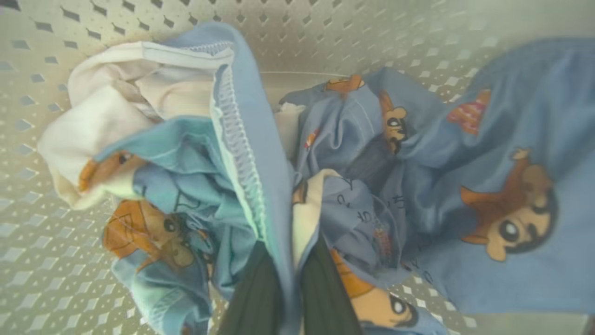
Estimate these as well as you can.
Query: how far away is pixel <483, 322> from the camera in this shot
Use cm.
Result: roughly 13.9 cm
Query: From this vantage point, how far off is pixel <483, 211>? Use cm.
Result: roughly 10.3 cm
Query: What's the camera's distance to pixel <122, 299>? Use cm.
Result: roughly 16.1 cm
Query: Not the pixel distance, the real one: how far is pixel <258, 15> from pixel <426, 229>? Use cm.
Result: roughly 15.1 cm
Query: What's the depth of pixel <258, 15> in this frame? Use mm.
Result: roughly 125 mm
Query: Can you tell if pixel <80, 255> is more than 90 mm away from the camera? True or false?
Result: true
